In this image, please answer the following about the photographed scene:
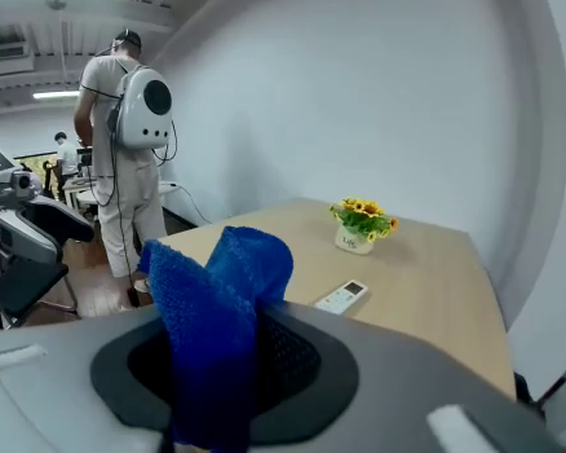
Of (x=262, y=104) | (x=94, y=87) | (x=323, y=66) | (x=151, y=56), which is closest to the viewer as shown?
(x=94, y=87)

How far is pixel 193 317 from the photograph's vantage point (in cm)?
7.1

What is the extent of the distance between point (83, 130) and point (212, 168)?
1278 millimetres

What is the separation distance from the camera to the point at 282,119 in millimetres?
1212

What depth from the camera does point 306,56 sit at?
37.56 inches

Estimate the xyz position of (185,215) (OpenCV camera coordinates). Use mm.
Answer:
(-1293, -130, 2386)

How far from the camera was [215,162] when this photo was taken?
1.734 meters

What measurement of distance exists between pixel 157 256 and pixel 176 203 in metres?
2.794

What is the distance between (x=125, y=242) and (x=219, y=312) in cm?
107.8

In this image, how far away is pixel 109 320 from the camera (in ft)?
0.185

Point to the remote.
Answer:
(343, 295)

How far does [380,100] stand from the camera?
2.824 feet

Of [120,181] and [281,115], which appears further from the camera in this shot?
[281,115]

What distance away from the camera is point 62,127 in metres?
1.895

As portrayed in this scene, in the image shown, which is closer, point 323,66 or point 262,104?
point 323,66

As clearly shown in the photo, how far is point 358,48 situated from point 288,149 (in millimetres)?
733

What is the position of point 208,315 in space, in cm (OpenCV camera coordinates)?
(-2.9, 3.7, 7.4)

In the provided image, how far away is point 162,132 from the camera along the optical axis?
2.508ft
